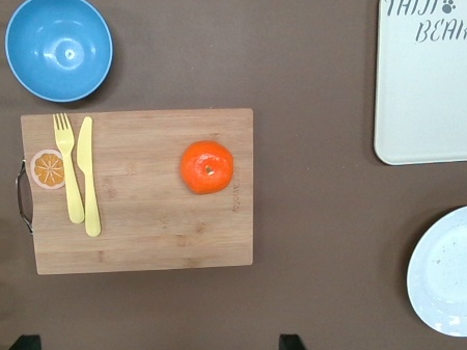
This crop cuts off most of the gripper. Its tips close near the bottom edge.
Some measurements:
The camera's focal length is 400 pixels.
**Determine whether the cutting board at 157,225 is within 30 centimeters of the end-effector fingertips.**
No

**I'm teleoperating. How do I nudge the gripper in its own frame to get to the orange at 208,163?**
Right: 0.037 meters, up: 0.066 meters, forward: 0.380 meters

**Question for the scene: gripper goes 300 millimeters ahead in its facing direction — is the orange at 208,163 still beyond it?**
Yes

